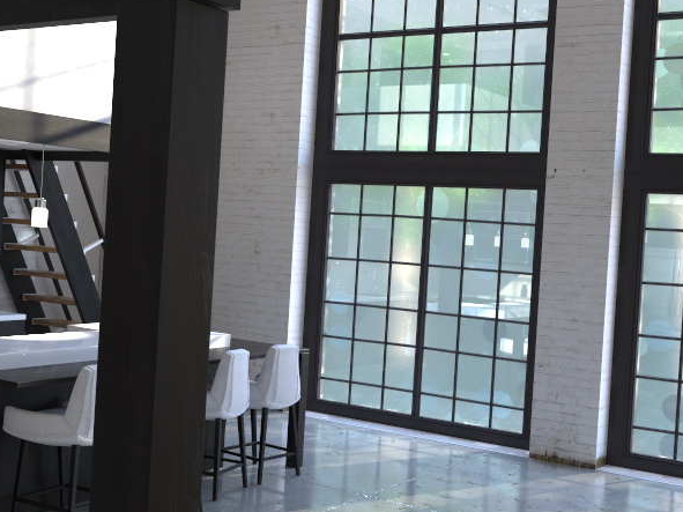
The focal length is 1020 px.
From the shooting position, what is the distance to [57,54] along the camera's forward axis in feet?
21.7

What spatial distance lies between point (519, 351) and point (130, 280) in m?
7.13

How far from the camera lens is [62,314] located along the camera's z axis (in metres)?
10.5

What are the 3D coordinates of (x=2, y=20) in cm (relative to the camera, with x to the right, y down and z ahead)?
(-80, -56, 240)

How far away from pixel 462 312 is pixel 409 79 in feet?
7.20

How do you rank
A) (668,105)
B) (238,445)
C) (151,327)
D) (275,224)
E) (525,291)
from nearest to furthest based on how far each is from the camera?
(151,327)
(238,445)
(668,105)
(525,291)
(275,224)

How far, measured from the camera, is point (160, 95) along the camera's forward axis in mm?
1961

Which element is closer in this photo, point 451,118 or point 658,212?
point 658,212

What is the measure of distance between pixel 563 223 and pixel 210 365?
10.1 feet

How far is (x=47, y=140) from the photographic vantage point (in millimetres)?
6554

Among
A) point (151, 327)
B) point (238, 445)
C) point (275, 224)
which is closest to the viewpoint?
point (151, 327)

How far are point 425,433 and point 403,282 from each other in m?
1.38

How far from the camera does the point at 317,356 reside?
32.3 ft

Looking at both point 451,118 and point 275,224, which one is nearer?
point 451,118

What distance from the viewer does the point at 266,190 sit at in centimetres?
988

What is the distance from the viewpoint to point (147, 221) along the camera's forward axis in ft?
6.48

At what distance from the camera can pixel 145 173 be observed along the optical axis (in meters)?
1.98

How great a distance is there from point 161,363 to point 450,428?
7.35 meters

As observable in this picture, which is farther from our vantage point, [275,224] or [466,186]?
[275,224]

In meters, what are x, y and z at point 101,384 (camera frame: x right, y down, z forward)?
(-0.48, 0.26, 2.04)

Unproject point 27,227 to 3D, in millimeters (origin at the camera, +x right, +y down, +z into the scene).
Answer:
(-3061, -281, 9901)

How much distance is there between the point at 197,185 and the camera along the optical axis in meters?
2.03

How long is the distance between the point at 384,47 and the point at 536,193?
81.2 inches
